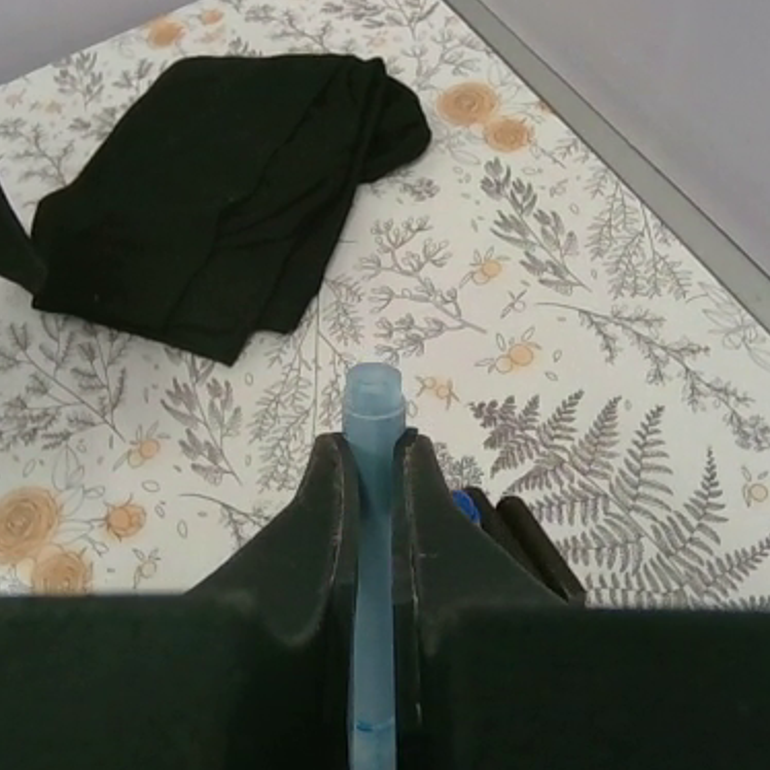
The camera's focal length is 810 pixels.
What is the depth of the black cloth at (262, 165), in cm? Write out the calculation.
Physical span ≈ 22.6 cm
Edges: (109, 325), (363, 60)
Span in the image = √((363 - 109)² + (325 - 60)²) = 367 px
Distance = focal length · physical span / span in the image = 810 · 22.6 / 367 = 49.9 cm
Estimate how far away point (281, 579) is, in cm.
8.2
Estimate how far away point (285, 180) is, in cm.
47.2
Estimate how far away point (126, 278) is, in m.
0.458
